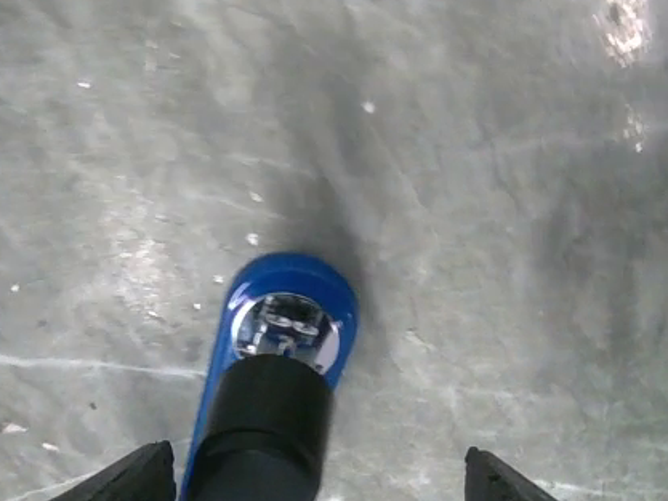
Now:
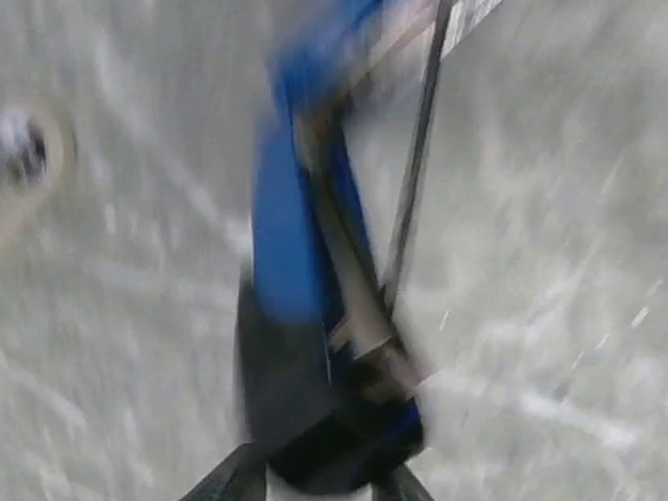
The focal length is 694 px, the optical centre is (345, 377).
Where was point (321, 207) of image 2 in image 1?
moved
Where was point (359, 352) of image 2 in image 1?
moved
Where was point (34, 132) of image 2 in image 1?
out of view
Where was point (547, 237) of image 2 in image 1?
[102, 154]
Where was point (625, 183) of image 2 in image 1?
[174, 61]
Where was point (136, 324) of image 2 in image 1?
out of view
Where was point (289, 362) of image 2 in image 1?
moved
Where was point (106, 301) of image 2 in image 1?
out of view
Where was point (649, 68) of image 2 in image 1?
out of view
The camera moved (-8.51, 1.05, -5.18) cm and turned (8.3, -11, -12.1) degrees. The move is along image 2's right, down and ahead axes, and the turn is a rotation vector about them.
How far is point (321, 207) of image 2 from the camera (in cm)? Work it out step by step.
In image 1: it moved, so can't triangulate
Estimated depth ≈ 14.8 cm
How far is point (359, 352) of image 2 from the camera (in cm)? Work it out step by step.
In image 1: it moved, so can't triangulate
Estimated depth ≈ 14.0 cm
